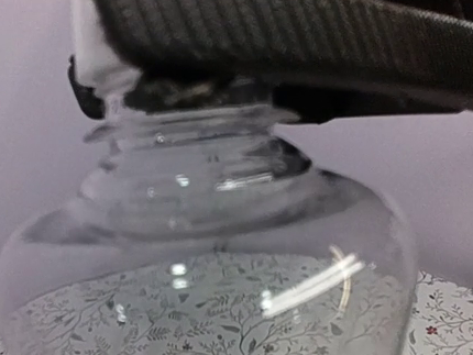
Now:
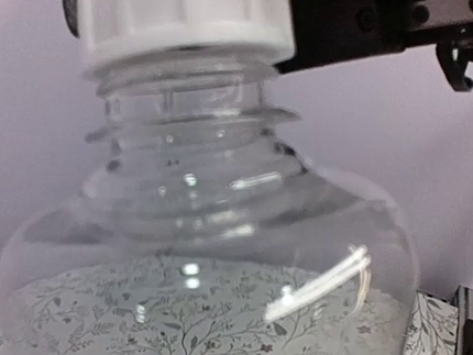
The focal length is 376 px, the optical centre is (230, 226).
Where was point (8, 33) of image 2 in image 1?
[54, 39]
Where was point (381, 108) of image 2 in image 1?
hidden
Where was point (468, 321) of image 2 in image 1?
out of view
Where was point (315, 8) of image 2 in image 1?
moved
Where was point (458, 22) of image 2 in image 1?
moved
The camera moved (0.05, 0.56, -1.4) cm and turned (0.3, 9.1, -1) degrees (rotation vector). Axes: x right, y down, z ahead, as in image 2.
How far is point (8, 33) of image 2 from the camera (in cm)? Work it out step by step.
Match in image 1: (54, 39)
Lens distortion: too large to triangulate
Depth by eye ≈ 47.5 cm
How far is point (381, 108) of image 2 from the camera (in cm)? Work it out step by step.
Match in image 1: hidden, so can't triangulate
Depth by eye ≈ 58.7 cm
